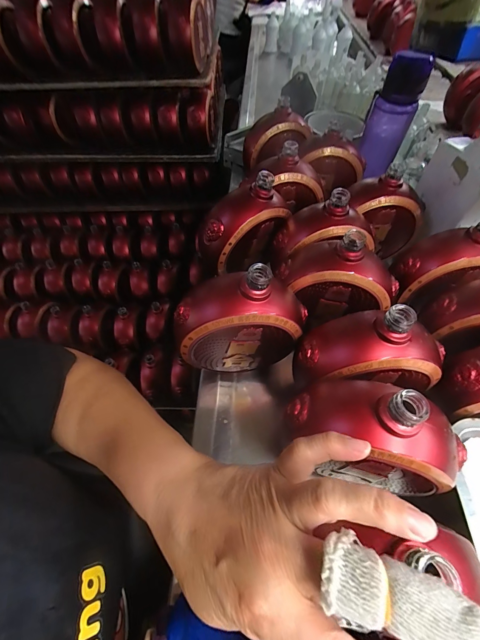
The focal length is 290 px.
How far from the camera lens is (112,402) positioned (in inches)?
10.18

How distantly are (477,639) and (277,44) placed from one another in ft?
6.37

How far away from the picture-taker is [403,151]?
24.77 inches

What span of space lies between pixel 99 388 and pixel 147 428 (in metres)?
0.08

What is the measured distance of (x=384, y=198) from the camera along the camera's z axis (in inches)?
15.56

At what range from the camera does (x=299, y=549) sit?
0.14 m

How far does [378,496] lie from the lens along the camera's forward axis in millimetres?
134

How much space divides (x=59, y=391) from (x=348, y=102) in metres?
0.96

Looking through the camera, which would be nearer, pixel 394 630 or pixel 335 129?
pixel 394 630

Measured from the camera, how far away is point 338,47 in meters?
1.16

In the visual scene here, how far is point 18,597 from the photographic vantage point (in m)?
0.16

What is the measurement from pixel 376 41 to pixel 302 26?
0.34 meters

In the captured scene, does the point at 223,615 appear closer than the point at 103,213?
Yes

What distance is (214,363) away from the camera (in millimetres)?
327

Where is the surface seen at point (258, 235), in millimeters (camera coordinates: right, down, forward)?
(24, -112, 381)

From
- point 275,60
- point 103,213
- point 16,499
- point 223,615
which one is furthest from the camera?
point 275,60

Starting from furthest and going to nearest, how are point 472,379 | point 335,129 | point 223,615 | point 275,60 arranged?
point 275,60, point 335,129, point 472,379, point 223,615

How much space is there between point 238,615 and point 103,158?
3.387 ft

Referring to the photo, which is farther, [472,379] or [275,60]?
[275,60]

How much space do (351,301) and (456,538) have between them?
0.22 metres

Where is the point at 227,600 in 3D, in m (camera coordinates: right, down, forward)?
(-0.006, 0.135, 0.139)

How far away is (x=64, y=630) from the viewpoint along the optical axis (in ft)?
0.57

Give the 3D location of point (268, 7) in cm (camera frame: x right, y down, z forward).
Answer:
(19.2, -211.8, 195.0)
